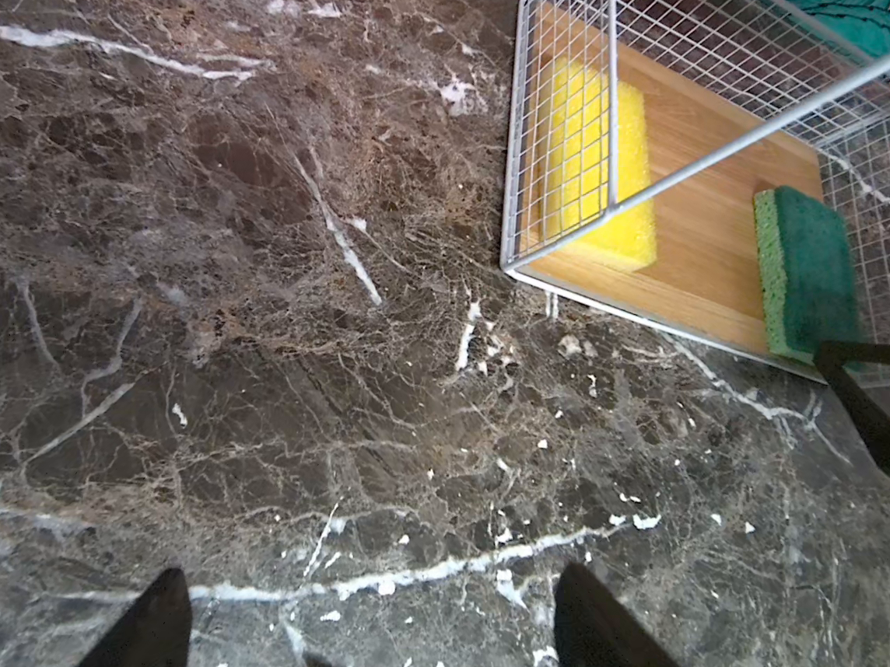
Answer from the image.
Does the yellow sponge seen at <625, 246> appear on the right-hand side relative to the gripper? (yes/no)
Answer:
yes
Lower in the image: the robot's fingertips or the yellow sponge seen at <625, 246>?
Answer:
the robot's fingertips
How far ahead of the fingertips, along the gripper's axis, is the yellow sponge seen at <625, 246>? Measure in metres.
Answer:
~0.223 m
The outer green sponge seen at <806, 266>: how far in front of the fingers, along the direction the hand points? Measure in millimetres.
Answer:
~271 mm
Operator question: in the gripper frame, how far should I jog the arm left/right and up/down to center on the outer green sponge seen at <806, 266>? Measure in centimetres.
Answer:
30.4 cm right; 5.9 cm down
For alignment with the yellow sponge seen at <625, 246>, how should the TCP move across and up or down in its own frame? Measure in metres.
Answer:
0.149 m right; 0.026 m down
